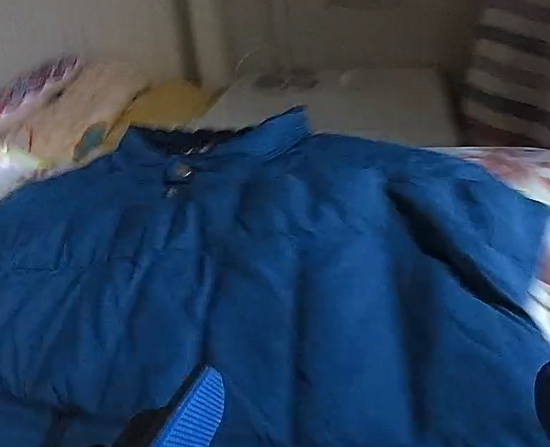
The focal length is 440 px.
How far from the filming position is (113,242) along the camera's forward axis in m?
0.290

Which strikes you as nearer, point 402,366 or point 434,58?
point 402,366

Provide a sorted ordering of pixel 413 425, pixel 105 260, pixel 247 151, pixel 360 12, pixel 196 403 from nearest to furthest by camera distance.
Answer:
1. pixel 196 403
2. pixel 413 425
3. pixel 105 260
4. pixel 247 151
5. pixel 360 12

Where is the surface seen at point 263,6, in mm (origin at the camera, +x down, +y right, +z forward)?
(-528, -51, 986)

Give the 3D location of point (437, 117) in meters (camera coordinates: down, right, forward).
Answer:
(-0.203, 0.296, 0.769)

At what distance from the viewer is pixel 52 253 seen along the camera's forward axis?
0.982ft

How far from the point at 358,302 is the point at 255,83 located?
91.1 centimetres

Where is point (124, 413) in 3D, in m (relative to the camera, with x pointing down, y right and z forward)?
(0.087, -0.076, 0.188)

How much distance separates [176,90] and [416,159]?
87.8 cm

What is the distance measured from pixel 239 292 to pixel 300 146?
180mm

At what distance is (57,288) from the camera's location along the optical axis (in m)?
0.266

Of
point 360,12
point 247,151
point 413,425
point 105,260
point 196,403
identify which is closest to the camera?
point 196,403

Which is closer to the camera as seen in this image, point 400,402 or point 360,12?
point 400,402

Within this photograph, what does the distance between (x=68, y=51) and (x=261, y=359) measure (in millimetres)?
1265

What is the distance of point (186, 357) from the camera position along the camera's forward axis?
20.5cm

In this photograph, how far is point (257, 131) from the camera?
0.369m

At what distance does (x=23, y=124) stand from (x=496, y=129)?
100.3cm

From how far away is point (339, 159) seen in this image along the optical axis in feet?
1.116

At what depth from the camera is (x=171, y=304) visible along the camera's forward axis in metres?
0.232

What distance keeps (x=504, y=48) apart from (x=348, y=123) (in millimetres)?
314

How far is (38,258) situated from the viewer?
29.6 cm

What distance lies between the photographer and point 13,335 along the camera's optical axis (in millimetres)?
237

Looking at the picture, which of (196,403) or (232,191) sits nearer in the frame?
(196,403)
